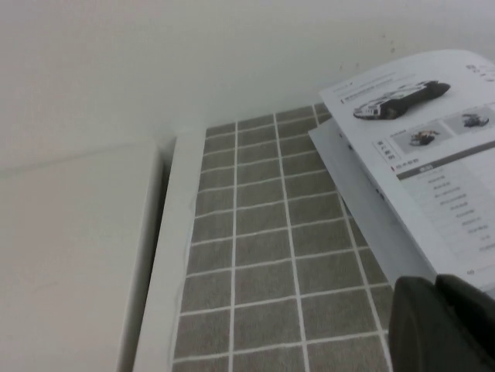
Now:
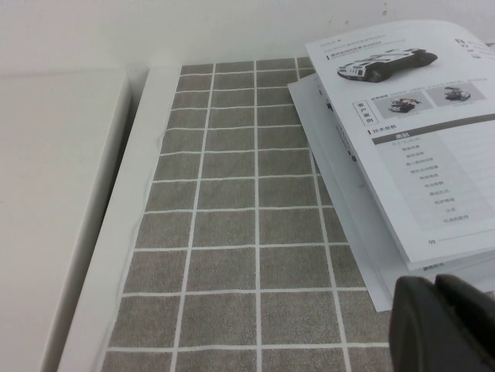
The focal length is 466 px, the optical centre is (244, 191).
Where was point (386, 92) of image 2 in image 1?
[404, 127]
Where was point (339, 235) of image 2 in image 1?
[378, 275]
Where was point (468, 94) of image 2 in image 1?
[486, 119]
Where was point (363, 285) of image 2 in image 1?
hidden
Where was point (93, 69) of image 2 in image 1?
[126, 144]
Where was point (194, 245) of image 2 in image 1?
[236, 303]
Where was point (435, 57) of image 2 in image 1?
[448, 87]
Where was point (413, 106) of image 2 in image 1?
[433, 138]
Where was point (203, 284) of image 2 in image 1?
[249, 341]
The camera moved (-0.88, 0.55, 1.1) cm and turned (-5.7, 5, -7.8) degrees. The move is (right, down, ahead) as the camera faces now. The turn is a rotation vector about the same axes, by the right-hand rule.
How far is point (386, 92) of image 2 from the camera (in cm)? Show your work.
Same point in image 1: (404, 127)
Lens distortion: small
Corrected for the turn = (404, 127) rotated by (5.7, -5, 7.8) degrees = (372, 101)
Parallax in x = 372 - 386 = -14 px
Pixels from centre = 372 - 244 = 128 px
Depth = (focal length * move right - pixels from centre * move ahead) / parallax = (466 * (-0.88) - 128 * 1.1) / (-14) = (-410.08 - 140.8) / (-14) = -550.88 / (-14) = 39.3 cm
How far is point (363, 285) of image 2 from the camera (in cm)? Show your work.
Same point in image 1: hidden, so can't triangulate
Estimated depth ~ 31.9 cm
